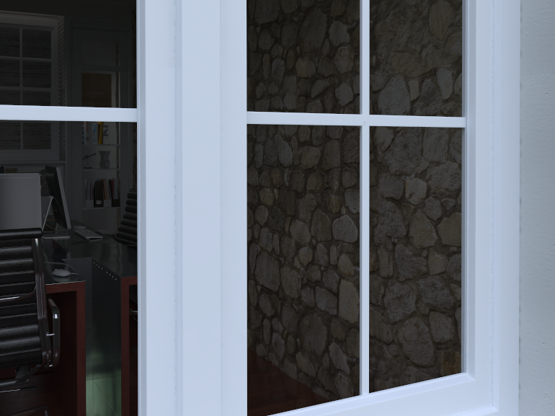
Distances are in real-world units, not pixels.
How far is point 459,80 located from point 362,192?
1.41 m

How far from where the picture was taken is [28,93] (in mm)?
6480

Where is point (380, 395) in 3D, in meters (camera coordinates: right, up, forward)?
(0.21, -0.38, 1.33)

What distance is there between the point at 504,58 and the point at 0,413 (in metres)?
3.03

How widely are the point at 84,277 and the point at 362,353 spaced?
2.58 metres

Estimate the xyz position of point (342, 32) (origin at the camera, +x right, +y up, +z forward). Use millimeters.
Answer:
(327, 887, 3180)

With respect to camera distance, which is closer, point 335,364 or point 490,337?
point 490,337

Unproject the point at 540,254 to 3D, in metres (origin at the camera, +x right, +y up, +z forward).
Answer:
(0.57, -0.10, 1.40)

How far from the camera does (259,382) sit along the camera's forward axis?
3.75 m

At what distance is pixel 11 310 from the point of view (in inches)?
104

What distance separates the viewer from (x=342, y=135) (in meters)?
3.26

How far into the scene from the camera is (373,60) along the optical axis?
2970 mm

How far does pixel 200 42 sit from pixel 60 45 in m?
5.94

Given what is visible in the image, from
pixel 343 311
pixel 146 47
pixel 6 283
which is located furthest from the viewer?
pixel 343 311

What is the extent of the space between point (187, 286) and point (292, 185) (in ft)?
8.78

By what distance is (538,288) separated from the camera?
1.42 meters

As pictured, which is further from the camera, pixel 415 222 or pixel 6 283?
pixel 415 222

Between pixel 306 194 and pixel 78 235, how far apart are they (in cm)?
179

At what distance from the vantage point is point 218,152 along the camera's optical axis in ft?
3.57

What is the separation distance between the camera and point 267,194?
4003 millimetres

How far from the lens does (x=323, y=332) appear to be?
3.50m

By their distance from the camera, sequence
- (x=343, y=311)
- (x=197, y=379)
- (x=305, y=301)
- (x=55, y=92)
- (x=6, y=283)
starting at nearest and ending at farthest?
1. (x=197, y=379)
2. (x=6, y=283)
3. (x=343, y=311)
4. (x=305, y=301)
5. (x=55, y=92)
